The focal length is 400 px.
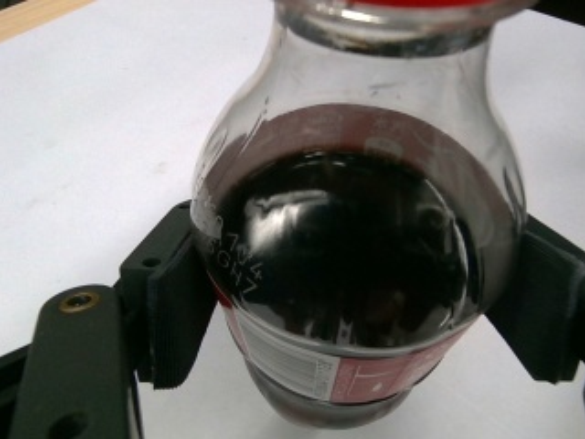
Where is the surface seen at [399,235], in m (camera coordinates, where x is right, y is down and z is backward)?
(0.019, 0.003, -0.068)

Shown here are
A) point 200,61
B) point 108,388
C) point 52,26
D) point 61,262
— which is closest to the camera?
point 108,388

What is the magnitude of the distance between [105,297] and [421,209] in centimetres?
6.0

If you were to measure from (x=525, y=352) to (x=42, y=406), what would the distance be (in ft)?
0.298

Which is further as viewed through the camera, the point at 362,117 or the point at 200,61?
the point at 200,61

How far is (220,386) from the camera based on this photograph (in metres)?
0.189

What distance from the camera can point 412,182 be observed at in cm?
6.7

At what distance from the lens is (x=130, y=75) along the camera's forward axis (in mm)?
326

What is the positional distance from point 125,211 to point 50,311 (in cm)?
18.7

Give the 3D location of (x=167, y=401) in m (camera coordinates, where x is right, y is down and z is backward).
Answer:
(-0.057, 0.084, -0.185)

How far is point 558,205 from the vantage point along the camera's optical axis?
0.248 m

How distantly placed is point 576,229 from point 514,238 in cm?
20.3

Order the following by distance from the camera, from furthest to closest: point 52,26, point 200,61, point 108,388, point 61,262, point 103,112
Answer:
point 52,26 > point 200,61 > point 103,112 > point 61,262 > point 108,388

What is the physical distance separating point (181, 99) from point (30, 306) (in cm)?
17.5

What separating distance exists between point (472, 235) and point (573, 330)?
0.095 feet

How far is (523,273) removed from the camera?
0.086 metres

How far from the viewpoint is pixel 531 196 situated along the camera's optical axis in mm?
253

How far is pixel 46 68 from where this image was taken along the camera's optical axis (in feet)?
1.083

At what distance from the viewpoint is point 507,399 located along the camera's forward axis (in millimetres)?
184

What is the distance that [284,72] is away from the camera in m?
0.066

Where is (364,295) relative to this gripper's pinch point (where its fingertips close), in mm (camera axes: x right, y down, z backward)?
(-3, 11, 42)

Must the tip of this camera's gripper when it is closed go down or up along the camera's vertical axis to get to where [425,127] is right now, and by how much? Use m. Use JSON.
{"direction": "up", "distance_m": 0.018}

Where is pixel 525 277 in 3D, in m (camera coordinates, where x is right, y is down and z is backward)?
(0.052, 0.013, -0.085)

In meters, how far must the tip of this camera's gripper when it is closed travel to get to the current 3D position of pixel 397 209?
0.044

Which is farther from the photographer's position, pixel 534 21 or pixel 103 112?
pixel 534 21

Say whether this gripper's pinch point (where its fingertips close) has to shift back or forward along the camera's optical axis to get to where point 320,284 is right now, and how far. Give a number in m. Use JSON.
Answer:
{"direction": "back", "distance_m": 0.041}
